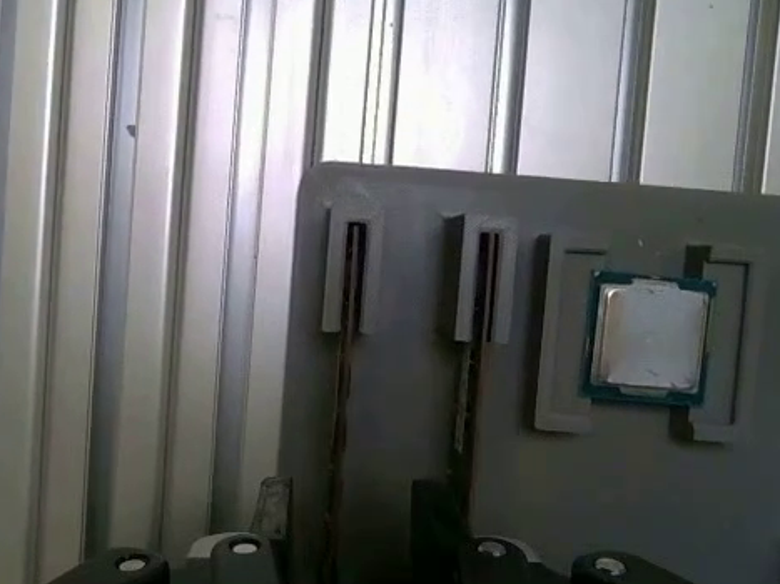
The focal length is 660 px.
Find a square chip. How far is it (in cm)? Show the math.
Pixel: (645, 354)
Endpoints: (643, 400), (654, 277)
Apparent size = sqrt((654 - 643)**2 + (400 - 277)**2) = 123 px
Physical size ~ 3.6 cm
Depth = focal length * physical size / apparent size = 660 * 3.6 / 123 = 19.3 cm
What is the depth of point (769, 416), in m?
0.201
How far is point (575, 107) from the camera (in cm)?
20.2
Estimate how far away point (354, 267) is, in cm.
18.5
